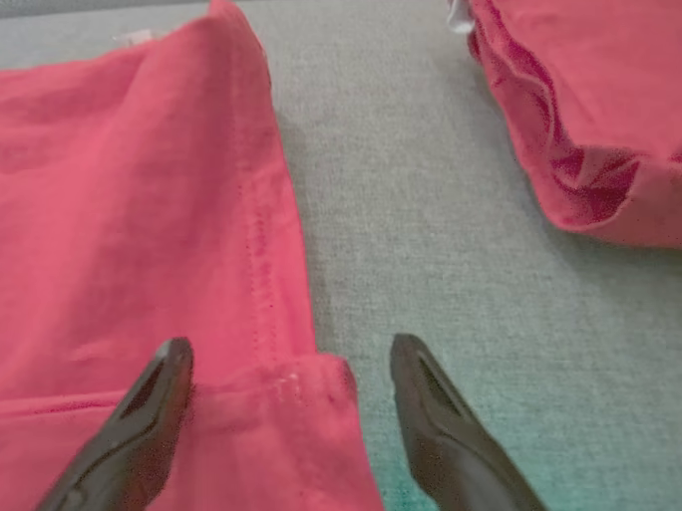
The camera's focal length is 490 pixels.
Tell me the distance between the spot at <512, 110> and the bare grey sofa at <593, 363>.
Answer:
Around 0.085 meters
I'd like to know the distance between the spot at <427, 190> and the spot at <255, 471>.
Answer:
Around 0.108 meters
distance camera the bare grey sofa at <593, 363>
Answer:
Around 0.130 meters
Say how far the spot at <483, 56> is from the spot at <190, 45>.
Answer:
Around 0.099 meters
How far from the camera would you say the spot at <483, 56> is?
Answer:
Around 0.182 meters
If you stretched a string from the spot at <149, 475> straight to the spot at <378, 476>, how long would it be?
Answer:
Around 0.053 meters
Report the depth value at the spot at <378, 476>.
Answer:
Around 0.107 meters
